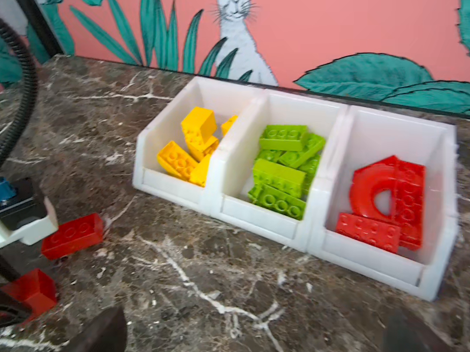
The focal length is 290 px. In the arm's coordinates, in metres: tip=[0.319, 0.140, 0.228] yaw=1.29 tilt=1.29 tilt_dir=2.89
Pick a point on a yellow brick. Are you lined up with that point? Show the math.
Yellow brick: pixel (200, 121)
Spot straight below the gripper: below the picture
Gap right in the picture ≈ -0.091 m
Gap up in the picture ≈ 0.292 m
Picture right, in the arm's axes = (cos(yaw), sin(yaw)) = (cos(1.29), sin(1.29)) = (0.277, 0.961)
Picture up, in the arm's axes = (-sin(yaw), cos(yaw)) = (-0.961, 0.277)
Move = gap right · picture right + gap up · picture up = -0.091 · (0.277, 0.961) + 0.292 · (-0.961, 0.277) = (-0.306, -0.007) m
Goal = tip + move = (0.319, 0.140) + (-0.306, -0.007) = (0.013, 0.133) m
Distance to move = √((-0.306)² + (-0.007)²) = 0.306 m
Lined up (within 0.02 m)? 0.306 ≥ 0.02, so no
